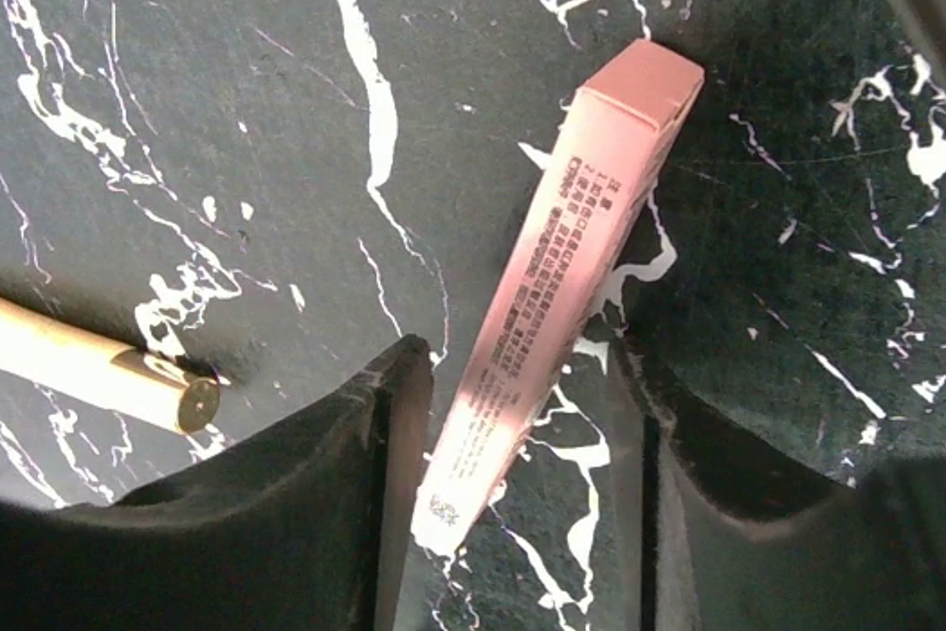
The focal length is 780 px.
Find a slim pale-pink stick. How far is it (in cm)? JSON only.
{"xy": [554, 280], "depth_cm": 12.0}
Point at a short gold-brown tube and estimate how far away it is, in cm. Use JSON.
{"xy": [62, 350], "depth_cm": 22.9}
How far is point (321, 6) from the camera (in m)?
0.14
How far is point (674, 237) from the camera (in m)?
0.13
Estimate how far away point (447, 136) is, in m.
0.14
